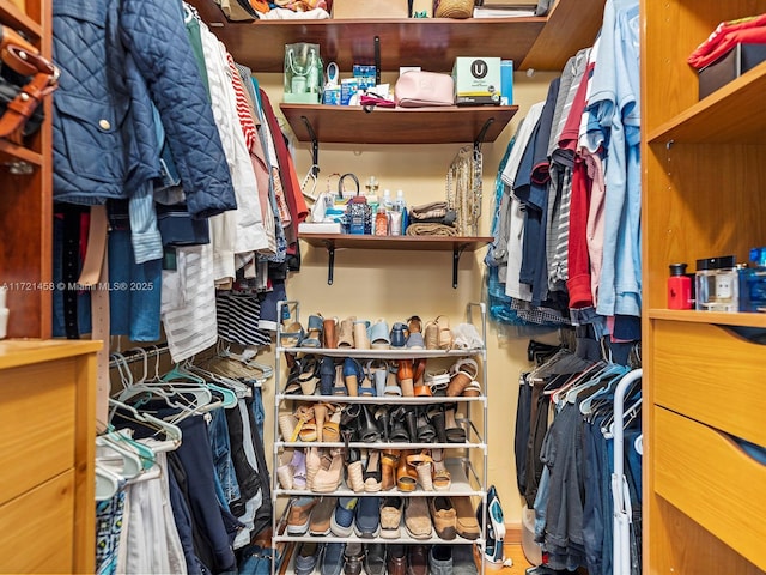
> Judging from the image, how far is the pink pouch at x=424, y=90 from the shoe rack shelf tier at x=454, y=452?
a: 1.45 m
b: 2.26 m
a
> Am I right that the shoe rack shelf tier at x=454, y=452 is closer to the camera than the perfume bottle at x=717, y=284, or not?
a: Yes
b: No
b
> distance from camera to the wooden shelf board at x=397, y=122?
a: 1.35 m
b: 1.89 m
b
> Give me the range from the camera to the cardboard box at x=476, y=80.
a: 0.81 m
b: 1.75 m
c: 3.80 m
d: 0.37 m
b
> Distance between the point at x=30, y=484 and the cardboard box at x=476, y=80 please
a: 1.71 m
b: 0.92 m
a
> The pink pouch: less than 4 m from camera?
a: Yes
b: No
a
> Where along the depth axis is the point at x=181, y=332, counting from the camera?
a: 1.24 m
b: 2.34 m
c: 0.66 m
a
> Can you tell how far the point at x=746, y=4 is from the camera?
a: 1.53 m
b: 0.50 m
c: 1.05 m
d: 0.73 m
c
